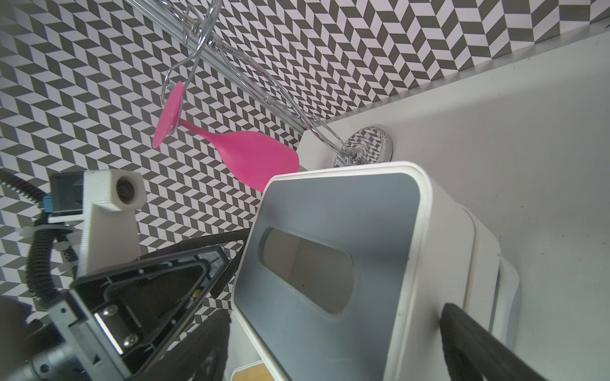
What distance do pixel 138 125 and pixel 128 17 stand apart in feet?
0.760

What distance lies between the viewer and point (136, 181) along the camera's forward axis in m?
0.196

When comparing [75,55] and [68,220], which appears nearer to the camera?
[68,220]

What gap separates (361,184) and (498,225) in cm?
22.7

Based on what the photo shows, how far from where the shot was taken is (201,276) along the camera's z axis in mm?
148

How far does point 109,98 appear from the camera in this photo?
49.2cm

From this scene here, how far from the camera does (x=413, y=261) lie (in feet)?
0.264

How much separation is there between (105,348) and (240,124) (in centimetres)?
63.4

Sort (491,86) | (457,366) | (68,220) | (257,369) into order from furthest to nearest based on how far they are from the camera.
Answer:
(257,369) > (491,86) > (68,220) > (457,366)

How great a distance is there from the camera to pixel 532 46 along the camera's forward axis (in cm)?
29.4

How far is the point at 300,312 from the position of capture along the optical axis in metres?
0.118

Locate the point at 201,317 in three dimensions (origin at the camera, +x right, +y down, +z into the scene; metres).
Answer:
(-0.324, 0.325, 0.607)

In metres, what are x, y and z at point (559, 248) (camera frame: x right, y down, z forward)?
(0.232, 0.046, 0.201)

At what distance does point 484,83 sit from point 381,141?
0.553ft

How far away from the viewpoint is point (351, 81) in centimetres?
49.1

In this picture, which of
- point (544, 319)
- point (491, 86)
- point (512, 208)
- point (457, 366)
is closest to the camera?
point (457, 366)

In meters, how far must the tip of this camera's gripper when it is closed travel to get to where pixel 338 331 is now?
0.008

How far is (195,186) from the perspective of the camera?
610mm

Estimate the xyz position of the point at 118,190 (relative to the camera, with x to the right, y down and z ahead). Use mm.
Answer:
(-165, -4, 178)

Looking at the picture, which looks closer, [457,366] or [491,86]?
[457,366]

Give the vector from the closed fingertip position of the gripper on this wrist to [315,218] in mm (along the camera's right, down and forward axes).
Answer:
(-4, -38, 42)

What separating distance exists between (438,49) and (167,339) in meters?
0.480

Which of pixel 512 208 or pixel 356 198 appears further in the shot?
pixel 512 208

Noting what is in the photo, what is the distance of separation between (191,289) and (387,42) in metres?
0.443

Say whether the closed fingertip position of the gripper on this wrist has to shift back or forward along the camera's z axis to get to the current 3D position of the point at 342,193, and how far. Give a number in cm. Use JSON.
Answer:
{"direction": "forward", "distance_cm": 2.9}

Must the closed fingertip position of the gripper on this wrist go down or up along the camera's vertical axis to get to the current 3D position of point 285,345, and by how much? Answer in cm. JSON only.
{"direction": "down", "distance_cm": 2.7}

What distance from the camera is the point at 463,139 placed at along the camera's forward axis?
31.4cm
